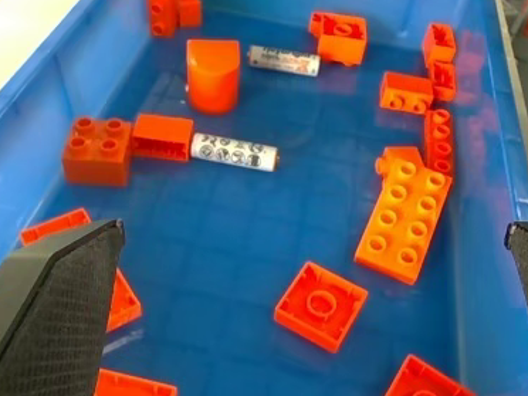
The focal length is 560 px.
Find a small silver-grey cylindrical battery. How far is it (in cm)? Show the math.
Position in the image: (213, 148)
Edges: (192, 144), (277, 160)
Apparent size = sqrt((277 - 192)^2 + (160 - 144)^2) = 86 px
Real size: about 4.6 cm
Depth = focal length * real size / apparent size = 560 * 4.6 / 86 = 30.0 cm
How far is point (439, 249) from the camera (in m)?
0.272
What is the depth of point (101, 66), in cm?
31.5
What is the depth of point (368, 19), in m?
0.393
